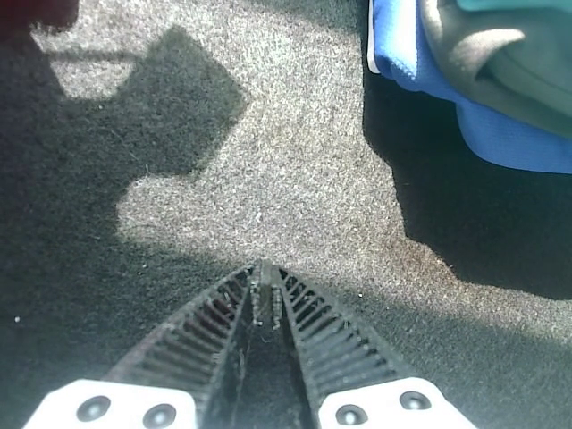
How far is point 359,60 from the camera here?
0.171 m

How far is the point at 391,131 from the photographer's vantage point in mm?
170

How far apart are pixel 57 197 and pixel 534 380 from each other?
199 millimetres

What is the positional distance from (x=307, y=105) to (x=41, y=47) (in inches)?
3.84

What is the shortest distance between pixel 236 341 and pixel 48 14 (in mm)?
132

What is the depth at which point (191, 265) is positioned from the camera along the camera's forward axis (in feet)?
0.474

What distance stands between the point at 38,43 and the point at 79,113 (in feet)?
0.094

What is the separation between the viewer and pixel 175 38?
154 millimetres

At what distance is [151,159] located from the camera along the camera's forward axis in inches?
5.74

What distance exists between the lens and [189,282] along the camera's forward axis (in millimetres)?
144

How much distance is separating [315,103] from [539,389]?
0.152 m

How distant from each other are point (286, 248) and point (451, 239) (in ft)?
0.233

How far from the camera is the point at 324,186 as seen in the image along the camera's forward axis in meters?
0.160

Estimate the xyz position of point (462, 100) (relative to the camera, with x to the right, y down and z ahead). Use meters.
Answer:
(0.061, -0.037, 0.138)

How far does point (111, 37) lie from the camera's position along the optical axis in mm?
148

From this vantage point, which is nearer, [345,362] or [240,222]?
[345,362]

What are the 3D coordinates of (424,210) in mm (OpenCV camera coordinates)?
(59, 0, 168)

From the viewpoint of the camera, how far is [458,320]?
0.166m

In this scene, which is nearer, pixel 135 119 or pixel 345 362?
pixel 345 362

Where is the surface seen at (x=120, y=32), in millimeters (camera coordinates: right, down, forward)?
(-59, -65, 149)
